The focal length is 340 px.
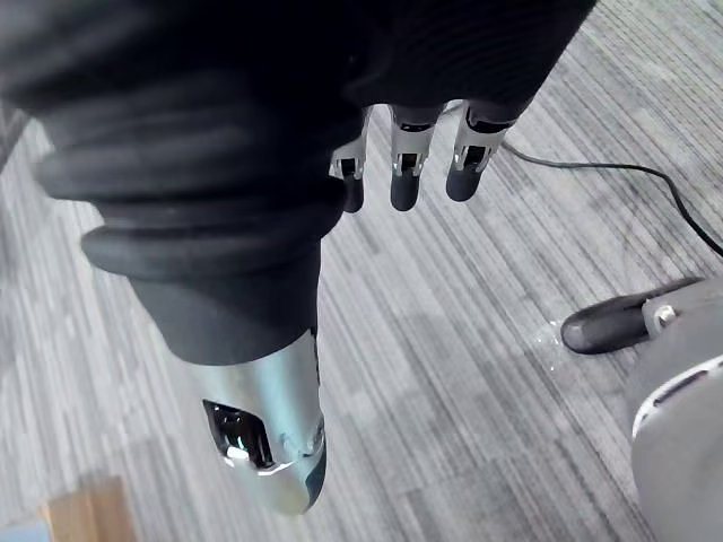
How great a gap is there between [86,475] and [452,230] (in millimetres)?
1406

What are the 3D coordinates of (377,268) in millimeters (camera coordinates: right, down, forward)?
(50, -31, 684)

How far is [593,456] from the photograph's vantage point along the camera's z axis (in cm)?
50.6

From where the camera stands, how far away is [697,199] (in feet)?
1.825

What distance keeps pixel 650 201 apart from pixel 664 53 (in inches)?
11.56

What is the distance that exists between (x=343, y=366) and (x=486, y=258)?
1.126 feet

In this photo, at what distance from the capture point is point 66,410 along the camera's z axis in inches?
48.87

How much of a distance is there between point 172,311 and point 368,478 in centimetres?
69.7

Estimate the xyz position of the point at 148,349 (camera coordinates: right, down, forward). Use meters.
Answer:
(-0.604, 0.195, 1.016)

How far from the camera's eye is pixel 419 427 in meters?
0.618

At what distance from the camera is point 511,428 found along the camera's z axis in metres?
0.555

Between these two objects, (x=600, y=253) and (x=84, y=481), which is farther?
(x=84, y=481)

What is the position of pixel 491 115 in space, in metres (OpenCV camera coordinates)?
(0.045, -0.055, 0.113)

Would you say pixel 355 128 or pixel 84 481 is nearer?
pixel 355 128

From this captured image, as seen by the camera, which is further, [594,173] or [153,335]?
[153,335]

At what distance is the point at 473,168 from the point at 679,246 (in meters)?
0.551

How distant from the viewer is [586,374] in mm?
521

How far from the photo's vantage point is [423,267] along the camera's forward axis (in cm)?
64.4

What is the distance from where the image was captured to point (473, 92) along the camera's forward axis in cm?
7.7

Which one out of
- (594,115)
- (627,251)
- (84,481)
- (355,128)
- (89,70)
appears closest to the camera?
(89,70)

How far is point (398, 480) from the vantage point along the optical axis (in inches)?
24.62

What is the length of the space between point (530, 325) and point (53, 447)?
1668 mm

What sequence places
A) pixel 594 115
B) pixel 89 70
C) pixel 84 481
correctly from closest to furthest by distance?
pixel 89 70
pixel 594 115
pixel 84 481
